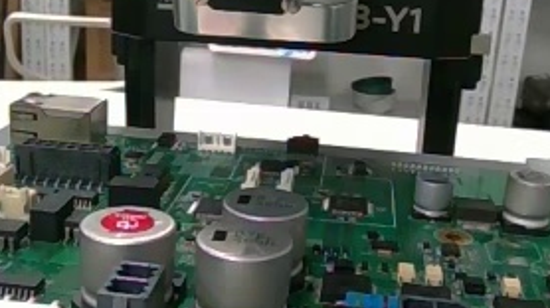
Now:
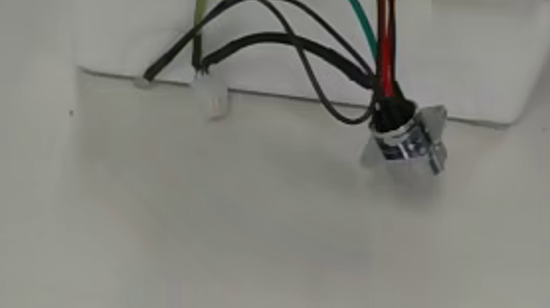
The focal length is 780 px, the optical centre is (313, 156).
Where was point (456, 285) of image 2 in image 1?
out of view
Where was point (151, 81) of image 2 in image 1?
out of view
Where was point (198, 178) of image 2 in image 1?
out of view
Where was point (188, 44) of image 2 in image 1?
out of view
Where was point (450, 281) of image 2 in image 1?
out of view
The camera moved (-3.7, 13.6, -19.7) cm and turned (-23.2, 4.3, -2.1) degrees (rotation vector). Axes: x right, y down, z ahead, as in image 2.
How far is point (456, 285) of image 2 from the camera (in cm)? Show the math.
Same point in image 1: out of view, so can't triangulate
Depth by eye ≈ 33.5 cm
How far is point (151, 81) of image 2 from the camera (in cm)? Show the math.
Same point in image 1: out of view, so can't triangulate
Depth by eye ≈ 41.0 cm
